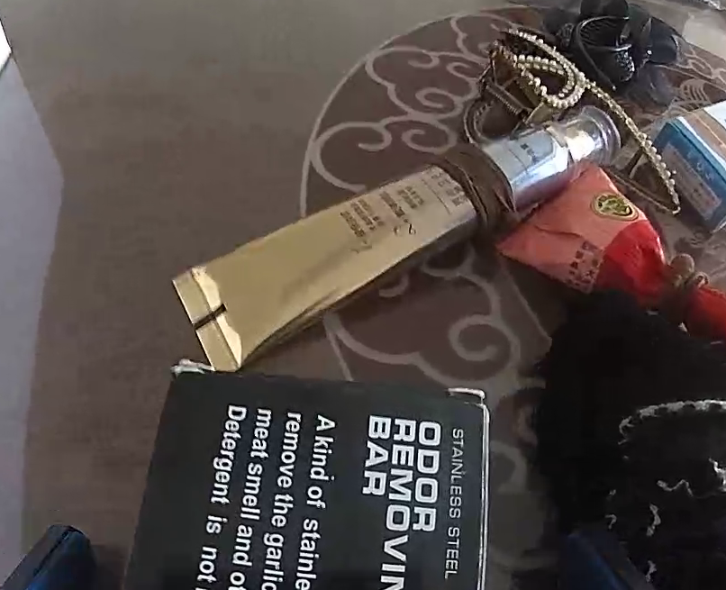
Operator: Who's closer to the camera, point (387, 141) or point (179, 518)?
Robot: The closer one is point (179, 518).
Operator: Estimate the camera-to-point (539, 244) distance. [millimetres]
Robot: Depth: 138 millimeters.
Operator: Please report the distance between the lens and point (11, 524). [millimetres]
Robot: 96 millimeters.
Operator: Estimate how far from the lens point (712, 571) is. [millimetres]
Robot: 81 millimeters from the camera.
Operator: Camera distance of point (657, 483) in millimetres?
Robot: 93 millimeters or so.
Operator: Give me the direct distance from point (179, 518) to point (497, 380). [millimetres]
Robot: Just about 77 millimeters.
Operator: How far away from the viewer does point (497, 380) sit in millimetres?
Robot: Roughly 124 millimeters from the viewpoint.
